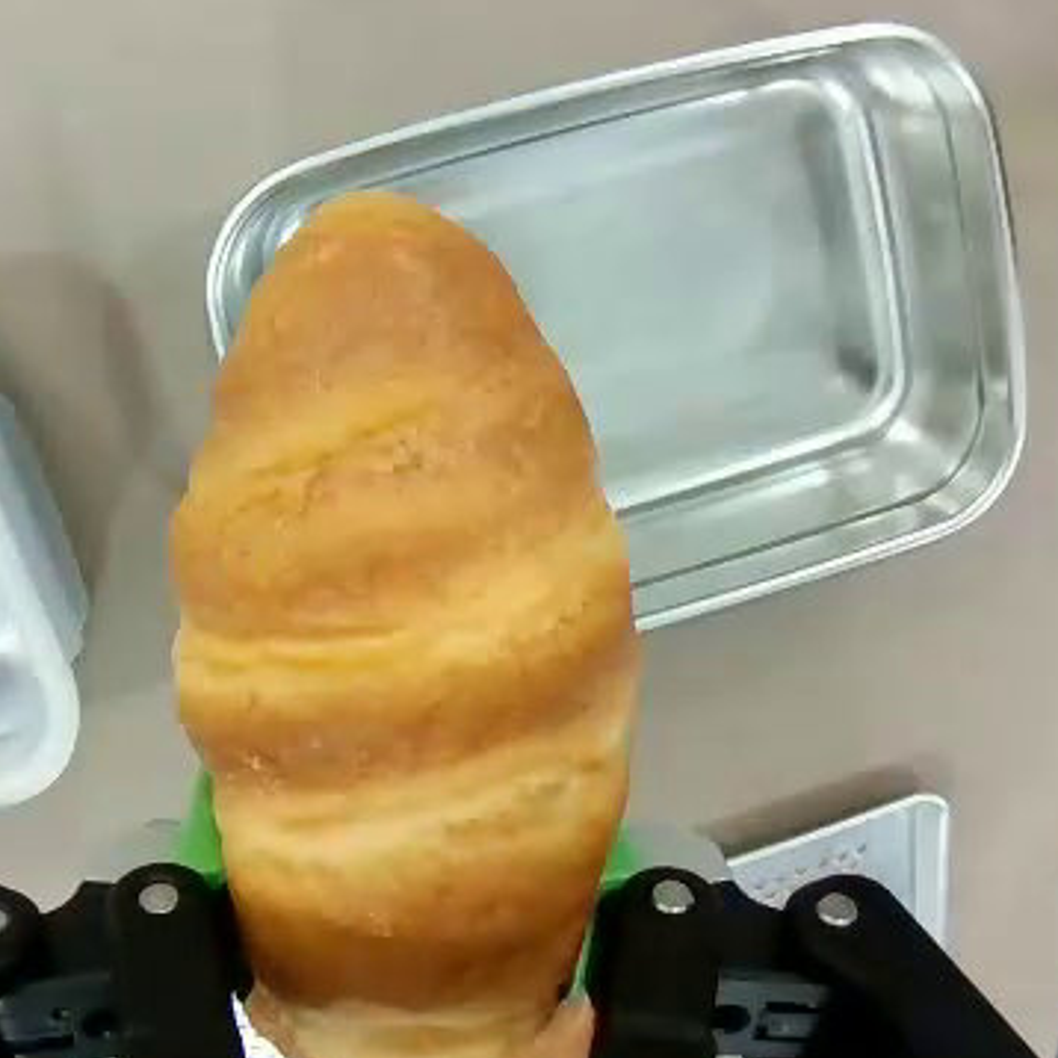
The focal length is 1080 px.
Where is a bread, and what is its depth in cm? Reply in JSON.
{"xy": [403, 681], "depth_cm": 9.6}
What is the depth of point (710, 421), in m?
0.29
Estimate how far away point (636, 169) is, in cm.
26.8
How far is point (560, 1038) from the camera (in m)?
0.11
